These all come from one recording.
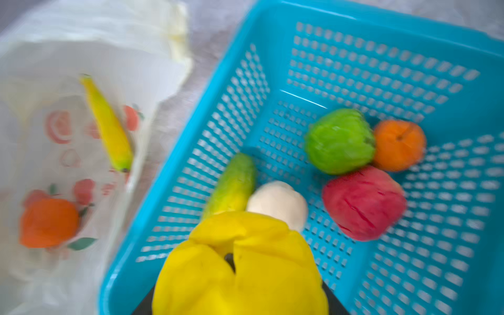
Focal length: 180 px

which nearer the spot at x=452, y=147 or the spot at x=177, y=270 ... the spot at x=177, y=270
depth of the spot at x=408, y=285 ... 160 millimetres
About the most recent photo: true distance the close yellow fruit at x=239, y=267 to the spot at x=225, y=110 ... 161 millimetres
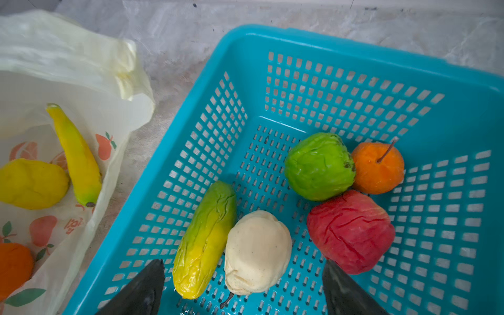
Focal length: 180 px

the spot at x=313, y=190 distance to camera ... 181 millimetres
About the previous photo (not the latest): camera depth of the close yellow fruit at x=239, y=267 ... 68 millimetres
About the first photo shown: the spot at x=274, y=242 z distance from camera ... 77 millimetres
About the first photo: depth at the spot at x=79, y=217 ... 301 millimetres
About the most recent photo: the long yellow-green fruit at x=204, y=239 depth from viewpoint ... 187 millimetres
